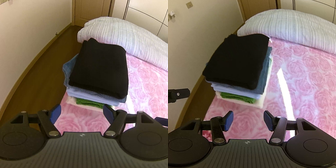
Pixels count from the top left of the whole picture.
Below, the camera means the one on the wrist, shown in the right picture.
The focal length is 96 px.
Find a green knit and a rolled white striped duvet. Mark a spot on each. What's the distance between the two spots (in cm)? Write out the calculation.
Green knit: pixel (237, 98), depth ≈ 40.3 cm
Rolled white striped duvet: pixel (299, 28), depth ≈ 51.9 cm
Offset across the image ≈ 64.0 cm
Depth offset = 51.9 - 40.3 = 11.6 cm
Total distance = √(offset across the image² + depth offset²) = √(64.0² + 11.6²) = 65.0 cm
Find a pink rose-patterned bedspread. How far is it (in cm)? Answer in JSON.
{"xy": [312, 93], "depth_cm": 41.1}
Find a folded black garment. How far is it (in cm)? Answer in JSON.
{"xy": [237, 60], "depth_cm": 31.7}
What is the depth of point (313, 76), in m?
0.456
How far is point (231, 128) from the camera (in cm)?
38.1
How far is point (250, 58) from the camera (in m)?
0.317
